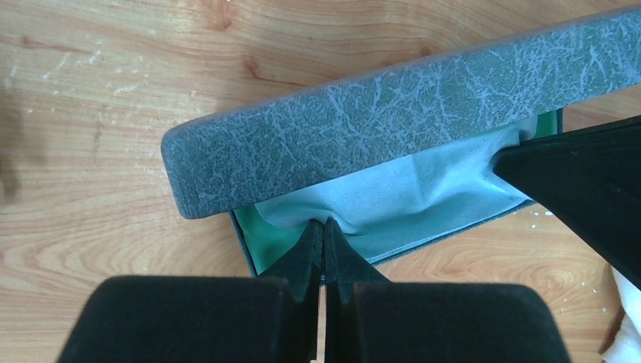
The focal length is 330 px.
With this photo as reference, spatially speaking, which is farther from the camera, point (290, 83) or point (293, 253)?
point (290, 83)

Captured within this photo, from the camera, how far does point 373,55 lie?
143 millimetres

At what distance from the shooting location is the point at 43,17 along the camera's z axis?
0.112 metres

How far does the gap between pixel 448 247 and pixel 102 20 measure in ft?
0.613

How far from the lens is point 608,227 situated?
117 millimetres

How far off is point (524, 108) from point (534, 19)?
12.5cm

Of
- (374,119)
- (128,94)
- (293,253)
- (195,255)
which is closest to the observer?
(374,119)

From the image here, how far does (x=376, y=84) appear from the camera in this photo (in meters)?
0.061

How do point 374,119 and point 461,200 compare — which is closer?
point 374,119

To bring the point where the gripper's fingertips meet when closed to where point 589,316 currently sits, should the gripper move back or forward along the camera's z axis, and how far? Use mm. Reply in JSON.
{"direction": "forward", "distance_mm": 76}

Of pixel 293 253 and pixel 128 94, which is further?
pixel 128 94

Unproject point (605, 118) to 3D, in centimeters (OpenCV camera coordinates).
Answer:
(16.1, -3.8, 18.5)

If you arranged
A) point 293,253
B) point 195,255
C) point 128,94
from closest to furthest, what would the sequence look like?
point 293,253 → point 128,94 → point 195,255

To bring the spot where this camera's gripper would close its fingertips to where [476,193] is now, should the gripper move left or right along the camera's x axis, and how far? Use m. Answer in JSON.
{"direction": "right", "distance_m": 0.075}

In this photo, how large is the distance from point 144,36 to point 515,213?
20.1 cm

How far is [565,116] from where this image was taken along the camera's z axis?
17.8 centimetres

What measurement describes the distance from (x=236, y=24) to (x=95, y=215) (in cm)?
9.5

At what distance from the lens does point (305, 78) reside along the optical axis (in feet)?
0.455

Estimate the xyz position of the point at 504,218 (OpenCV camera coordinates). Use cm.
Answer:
(10.1, 1.9, 18.5)

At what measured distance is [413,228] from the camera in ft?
0.510

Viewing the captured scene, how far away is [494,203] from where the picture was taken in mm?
159

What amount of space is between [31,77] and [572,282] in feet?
0.991

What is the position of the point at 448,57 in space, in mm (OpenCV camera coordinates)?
(24, -25, 65)

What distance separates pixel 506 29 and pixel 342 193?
11.3 cm

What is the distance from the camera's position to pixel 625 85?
0.247 feet

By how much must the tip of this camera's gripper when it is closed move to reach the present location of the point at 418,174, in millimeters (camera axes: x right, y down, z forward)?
(45, -24, 8)

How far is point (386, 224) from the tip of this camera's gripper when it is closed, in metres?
0.031
